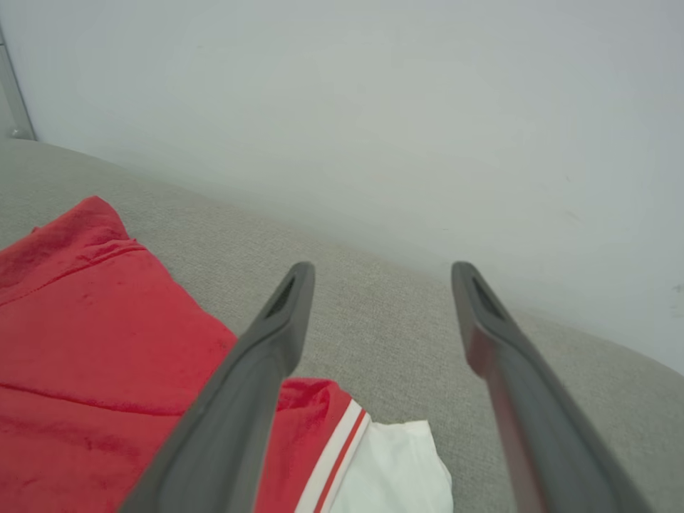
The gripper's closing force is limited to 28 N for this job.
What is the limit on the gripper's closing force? 28 N
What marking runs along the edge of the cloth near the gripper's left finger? It has a striped band along its edge.
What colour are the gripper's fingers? The gripper's fingers are grey.
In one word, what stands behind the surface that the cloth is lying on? Wall
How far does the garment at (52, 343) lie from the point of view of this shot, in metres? Roughly 0.264 meters.
